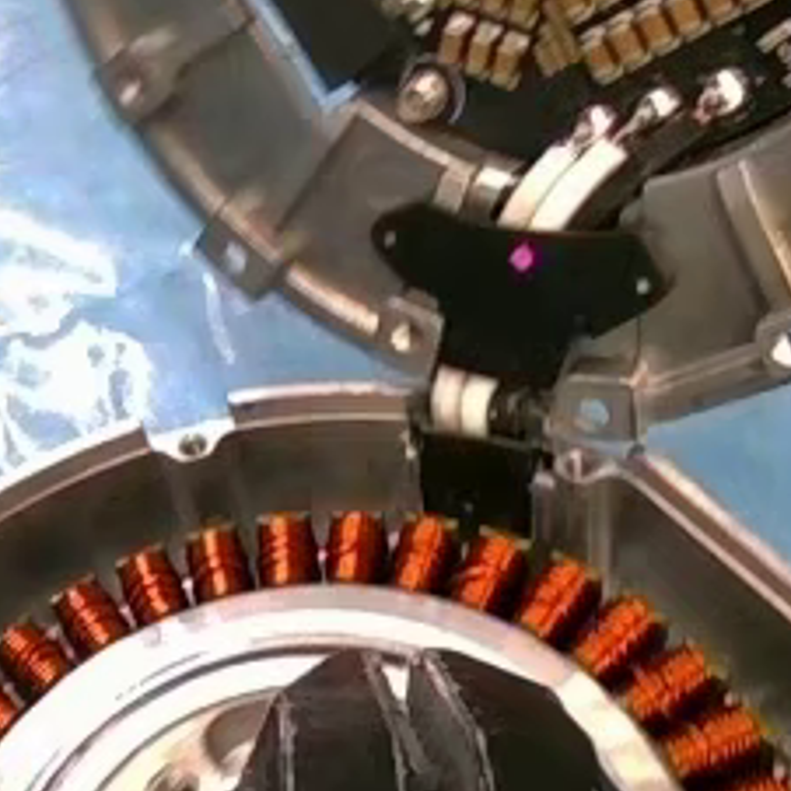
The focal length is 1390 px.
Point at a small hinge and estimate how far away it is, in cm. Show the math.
Position in the image: (509, 372)
Edges: (500, 394), (522, 231)
Apparent size = √((522 − 500)² + (394 − 231)²) = 164 px
True size ≈ 1.4 cm
Distance from the camera = focal length × true size / apparent size = 1390 × 1.4 / 164 = 11.9 cm
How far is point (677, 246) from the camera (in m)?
0.10
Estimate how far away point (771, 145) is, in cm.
9.9
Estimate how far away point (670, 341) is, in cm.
10.8
